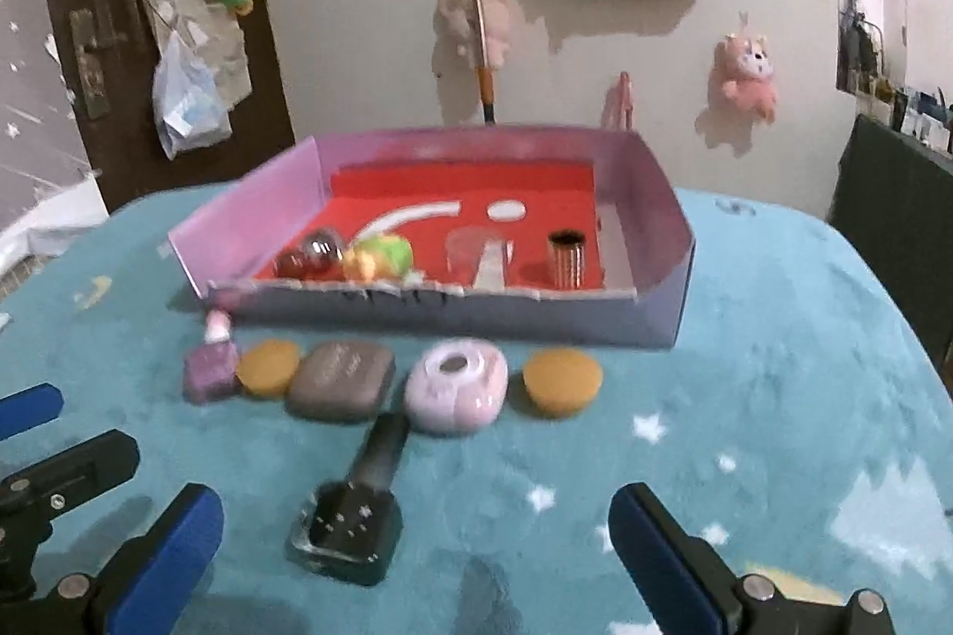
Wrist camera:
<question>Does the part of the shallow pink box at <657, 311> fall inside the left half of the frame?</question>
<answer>no</answer>
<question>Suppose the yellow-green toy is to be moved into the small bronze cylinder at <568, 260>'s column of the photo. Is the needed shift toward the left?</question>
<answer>no</answer>
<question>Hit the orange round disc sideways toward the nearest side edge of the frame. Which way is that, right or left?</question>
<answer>left</answer>
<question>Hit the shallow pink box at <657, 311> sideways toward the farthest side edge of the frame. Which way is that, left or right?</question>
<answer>left</answer>
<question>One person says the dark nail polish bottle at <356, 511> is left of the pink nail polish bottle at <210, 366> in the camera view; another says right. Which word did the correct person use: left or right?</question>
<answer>right</answer>
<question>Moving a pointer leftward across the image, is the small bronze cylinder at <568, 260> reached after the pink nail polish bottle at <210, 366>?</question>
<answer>no</answer>
